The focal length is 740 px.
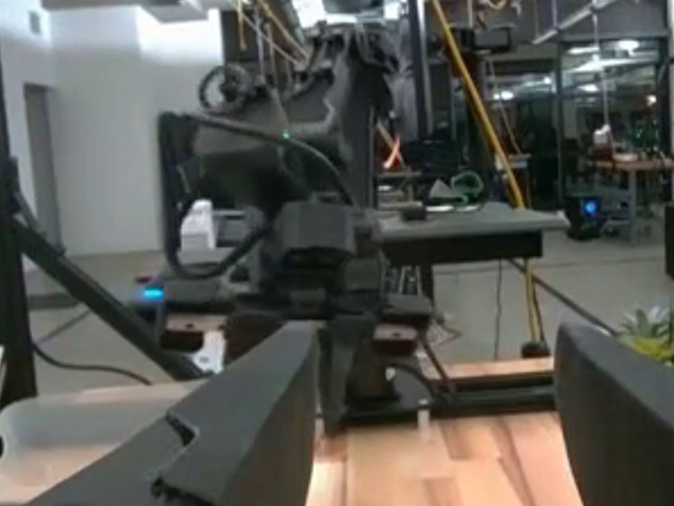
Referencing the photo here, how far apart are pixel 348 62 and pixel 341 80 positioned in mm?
32

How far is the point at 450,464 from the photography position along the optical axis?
2.137ft

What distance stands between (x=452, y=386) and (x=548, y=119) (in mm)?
4917

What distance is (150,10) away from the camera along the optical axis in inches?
210.19

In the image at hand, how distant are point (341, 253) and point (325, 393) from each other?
94mm

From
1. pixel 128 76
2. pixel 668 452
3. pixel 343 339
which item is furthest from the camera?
pixel 128 76

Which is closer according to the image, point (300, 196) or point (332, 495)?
point (300, 196)

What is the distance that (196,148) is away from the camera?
484mm

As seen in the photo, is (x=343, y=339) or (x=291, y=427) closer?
(x=291, y=427)

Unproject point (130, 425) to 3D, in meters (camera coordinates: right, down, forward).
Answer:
(-0.186, 0.156, 0.687)

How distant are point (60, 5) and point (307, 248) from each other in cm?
553.2

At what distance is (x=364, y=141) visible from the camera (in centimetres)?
77.2

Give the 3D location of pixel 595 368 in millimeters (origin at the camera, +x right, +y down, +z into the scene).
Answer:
(32, 14, 89)

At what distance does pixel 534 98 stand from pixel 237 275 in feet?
17.08

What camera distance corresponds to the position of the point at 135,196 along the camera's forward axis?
5.38m

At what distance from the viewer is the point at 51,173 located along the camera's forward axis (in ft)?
17.62

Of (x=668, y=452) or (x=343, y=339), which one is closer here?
(x=668, y=452)

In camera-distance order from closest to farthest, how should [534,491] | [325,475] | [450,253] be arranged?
[534,491] → [325,475] → [450,253]

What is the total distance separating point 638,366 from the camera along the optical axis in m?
0.09

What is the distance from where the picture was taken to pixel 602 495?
0.09 m

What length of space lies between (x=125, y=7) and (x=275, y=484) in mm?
5753

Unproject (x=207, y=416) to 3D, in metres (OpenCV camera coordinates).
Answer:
(-0.013, 0.016, 0.076)

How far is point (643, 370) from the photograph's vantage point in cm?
8.6
